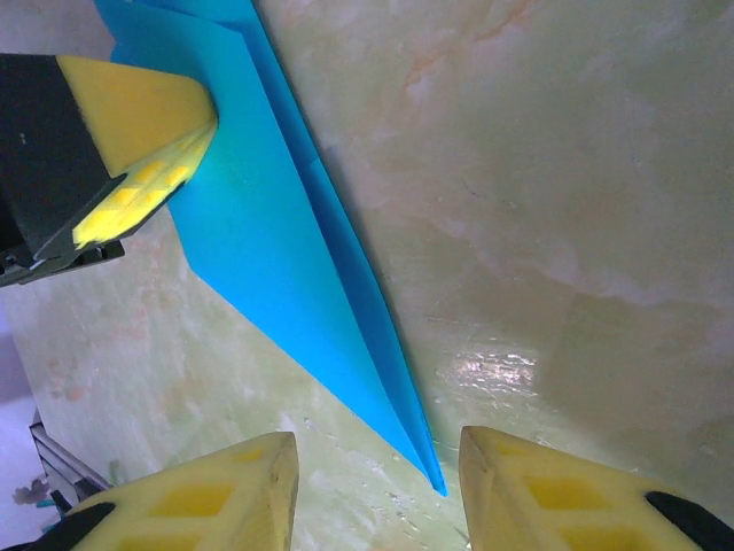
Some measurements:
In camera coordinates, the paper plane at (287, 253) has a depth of 14.6cm.
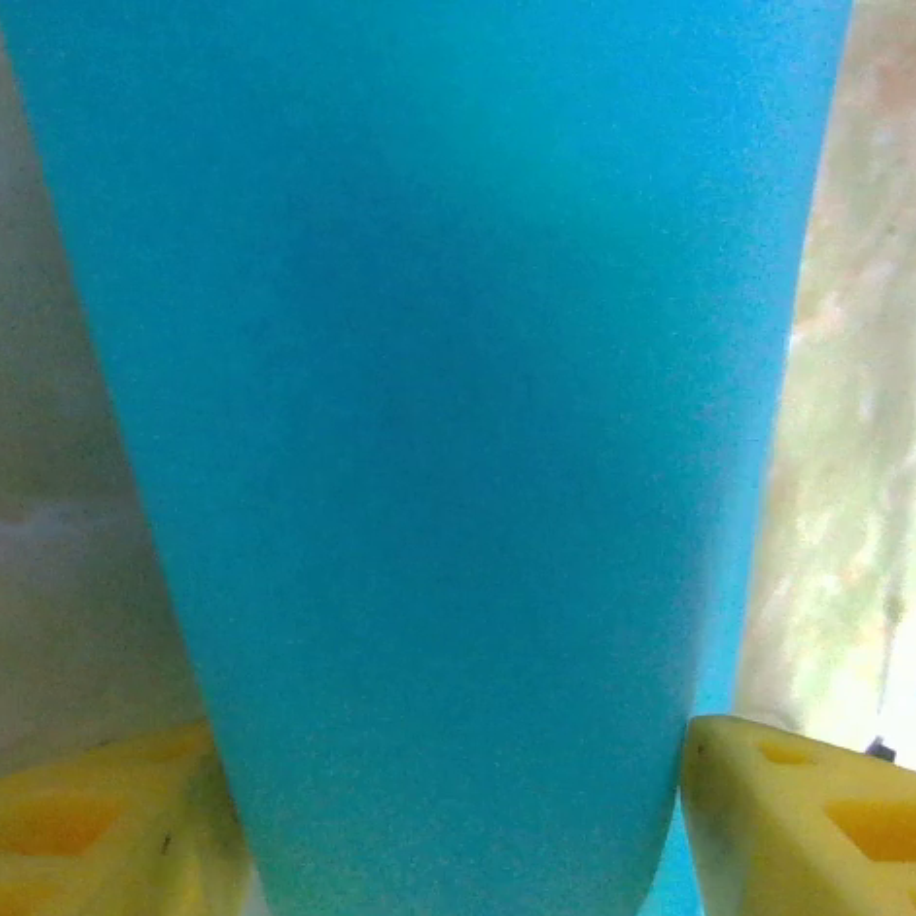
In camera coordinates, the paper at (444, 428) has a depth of 5.5cm.
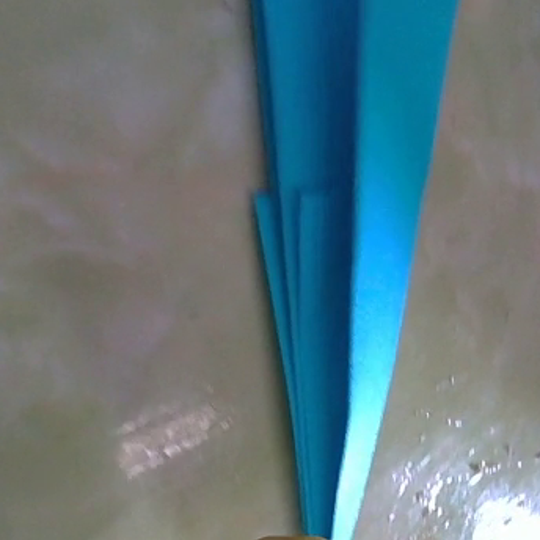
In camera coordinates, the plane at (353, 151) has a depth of 12.5cm.
